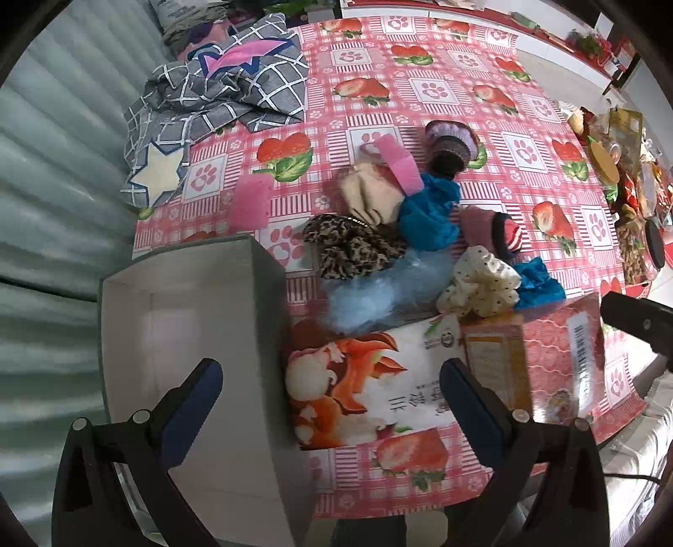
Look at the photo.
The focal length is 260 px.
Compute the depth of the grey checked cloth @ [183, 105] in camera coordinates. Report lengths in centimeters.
Roughly 27.7 cm.
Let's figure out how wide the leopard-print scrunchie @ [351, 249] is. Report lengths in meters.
Maybe 0.087 m.
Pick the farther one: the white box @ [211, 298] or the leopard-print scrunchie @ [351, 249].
The more distant is the white box.
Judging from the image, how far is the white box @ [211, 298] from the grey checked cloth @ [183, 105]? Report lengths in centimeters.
About 30.6 cm.
